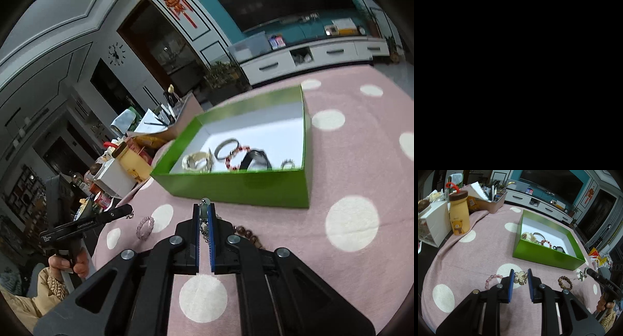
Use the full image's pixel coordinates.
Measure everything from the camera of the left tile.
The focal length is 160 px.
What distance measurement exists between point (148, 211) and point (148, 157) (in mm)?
264

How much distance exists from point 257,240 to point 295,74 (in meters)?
1.867

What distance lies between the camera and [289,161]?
0.720ft

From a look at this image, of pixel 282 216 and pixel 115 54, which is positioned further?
pixel 115 54

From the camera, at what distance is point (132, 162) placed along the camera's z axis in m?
0.453

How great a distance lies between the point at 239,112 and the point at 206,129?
0.114 metres

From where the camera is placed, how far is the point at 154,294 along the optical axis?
0.131 feet

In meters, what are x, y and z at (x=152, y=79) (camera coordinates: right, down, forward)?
(-0.909, -1.536, 2.357)

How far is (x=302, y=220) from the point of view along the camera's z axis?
0.154 meters

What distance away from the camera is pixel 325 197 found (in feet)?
0.496

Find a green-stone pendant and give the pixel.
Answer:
[204, 205]

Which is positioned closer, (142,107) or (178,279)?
(178,279)

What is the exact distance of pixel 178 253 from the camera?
2.79 inches

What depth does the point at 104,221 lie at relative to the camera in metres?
0.200

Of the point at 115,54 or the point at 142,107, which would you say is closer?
the point at 115,54

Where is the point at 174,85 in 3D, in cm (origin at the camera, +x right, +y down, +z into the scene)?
(-55.6, -151.5, 260.5)

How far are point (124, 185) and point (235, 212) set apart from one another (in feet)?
1.376

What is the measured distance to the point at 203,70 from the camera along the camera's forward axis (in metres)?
3.539
